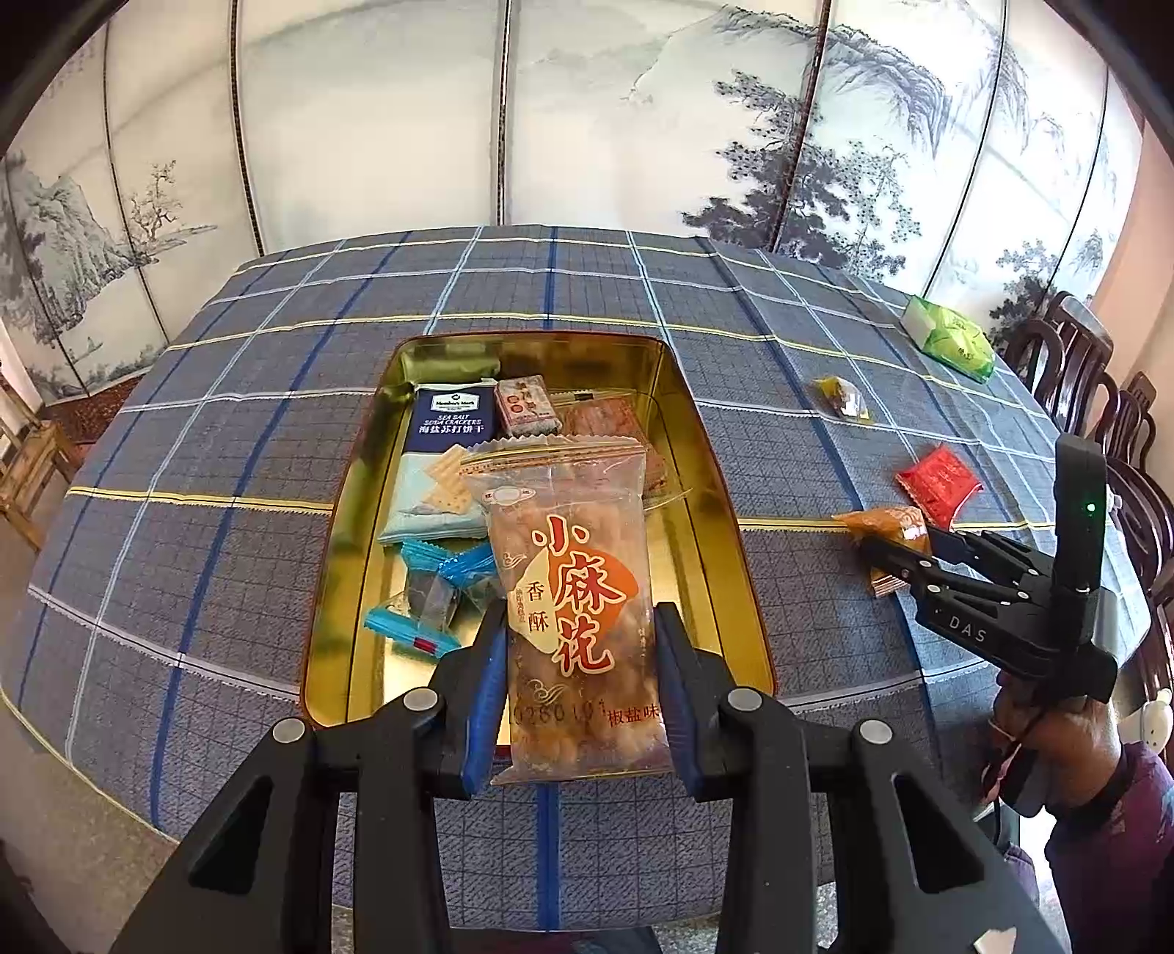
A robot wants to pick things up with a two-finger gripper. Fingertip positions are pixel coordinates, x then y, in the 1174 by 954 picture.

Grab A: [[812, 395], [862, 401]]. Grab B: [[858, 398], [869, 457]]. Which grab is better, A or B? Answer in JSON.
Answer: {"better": "A", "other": "slips"}

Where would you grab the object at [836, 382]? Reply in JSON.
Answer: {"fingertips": [[817, 404], [870, 412]]}

